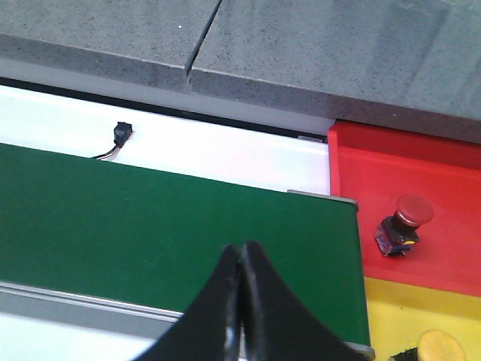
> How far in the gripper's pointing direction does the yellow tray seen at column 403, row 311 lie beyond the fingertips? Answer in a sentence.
The axial distance from the jaws to the yellow tray is 222 mm.
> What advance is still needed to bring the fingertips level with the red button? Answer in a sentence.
The remaining forward travel before the fingers are even with the red button is 260 mm.
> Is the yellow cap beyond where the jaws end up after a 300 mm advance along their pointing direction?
No.
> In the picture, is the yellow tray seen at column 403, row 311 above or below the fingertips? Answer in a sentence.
The yellow tray seen at column 403, row 311 appears below the fingertips in the picture.
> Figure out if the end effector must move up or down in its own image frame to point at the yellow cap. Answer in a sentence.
Pointing the TCP at the yellow cap means moving it in the image down.
